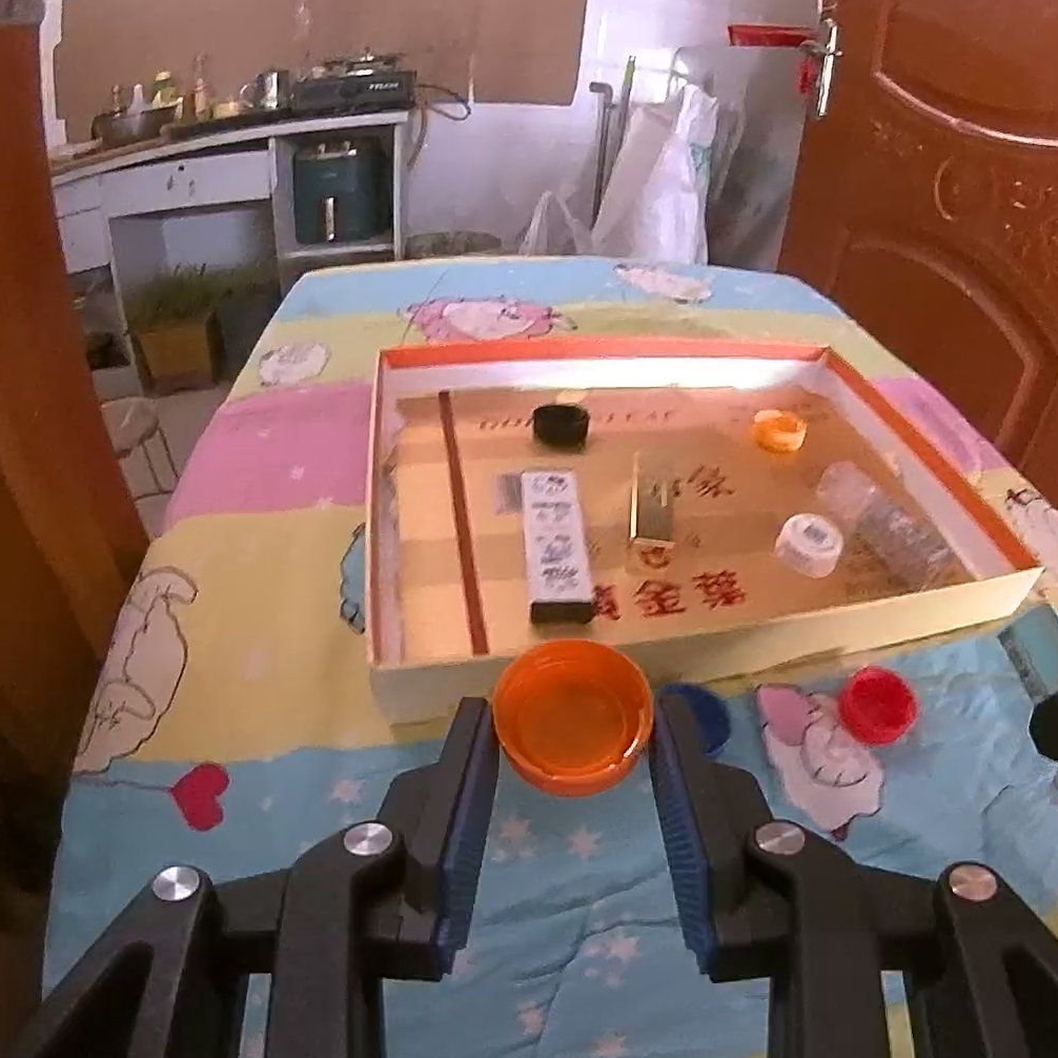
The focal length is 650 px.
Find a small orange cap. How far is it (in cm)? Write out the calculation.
Location: (573, 704)
Endpoints: (572, 639), (572, 796)
Size in pixels = 796 − 639 = 157 px
Real size ≈ 3.1 cm
Distance from the camera = focal length × real size ÷ size in pixels = 650 × 3.1 ÷ 157 = 12.8 cm
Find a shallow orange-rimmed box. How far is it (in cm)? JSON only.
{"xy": [702, 609], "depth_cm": 26.1}
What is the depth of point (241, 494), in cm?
28.9
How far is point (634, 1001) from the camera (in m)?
0.149
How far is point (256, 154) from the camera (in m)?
1.228
